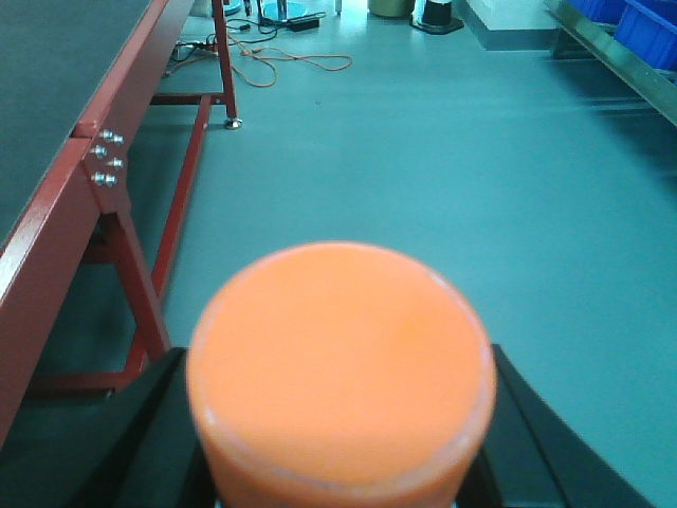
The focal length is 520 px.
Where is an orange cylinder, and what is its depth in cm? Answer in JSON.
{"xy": [341, 364], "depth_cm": 8.6}
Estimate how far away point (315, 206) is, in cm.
181.1
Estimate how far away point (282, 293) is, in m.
0.096
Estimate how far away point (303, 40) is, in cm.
285.0
